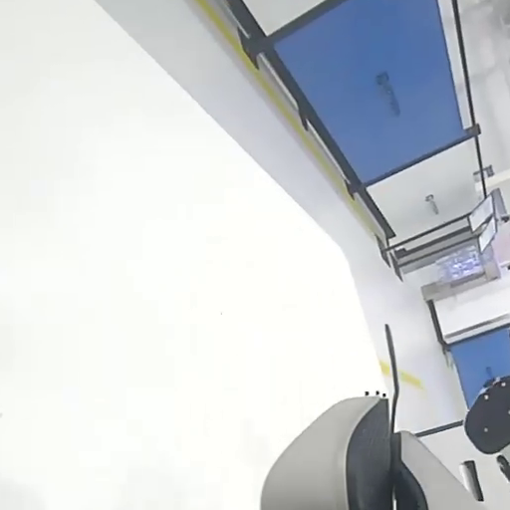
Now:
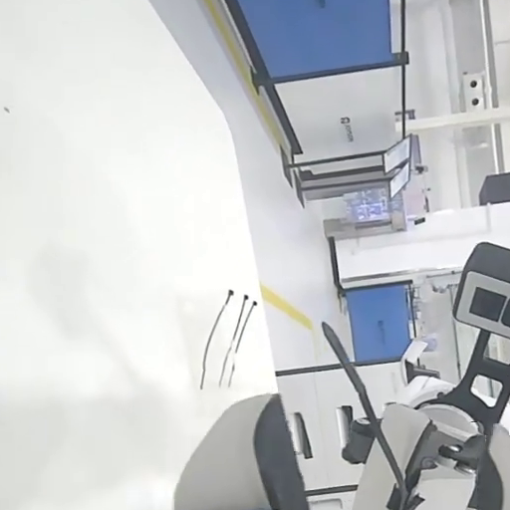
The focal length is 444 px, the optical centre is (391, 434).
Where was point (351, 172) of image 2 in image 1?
[441, 240]
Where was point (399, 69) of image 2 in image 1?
[473, 140]
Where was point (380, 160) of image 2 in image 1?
[466, 222]
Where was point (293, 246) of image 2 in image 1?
[397, 316]
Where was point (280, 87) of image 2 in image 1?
[371, 188]
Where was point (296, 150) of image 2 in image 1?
[390, 235]
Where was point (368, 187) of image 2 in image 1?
[458, 248]
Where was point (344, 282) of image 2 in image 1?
[447, 338]
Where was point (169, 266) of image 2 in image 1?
[320, 383]
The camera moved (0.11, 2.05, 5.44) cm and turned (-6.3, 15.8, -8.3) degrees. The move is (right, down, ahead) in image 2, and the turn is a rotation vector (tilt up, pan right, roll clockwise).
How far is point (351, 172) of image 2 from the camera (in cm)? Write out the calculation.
In image 1: (441, 240)
Lens distortion: small
Without the rotation = (441, 240) rotated by (6.3, -15.8, 8.3) degrees = (350, 180)
Shift in y = 180 − 172 = 8 px, too small to triangulate
Depth ≈ 350.0 cm
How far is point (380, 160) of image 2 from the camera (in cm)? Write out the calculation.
In image 1: (466, 222)
Lens distortion: small
Without the rotation = (466, 222) rotated by (6.3, -15.8, 8.3) degrees = (379, 168)
Shift in y = 168 − 160 = 8 px, too small to triangulate
Depth ≈ 344.8 cm
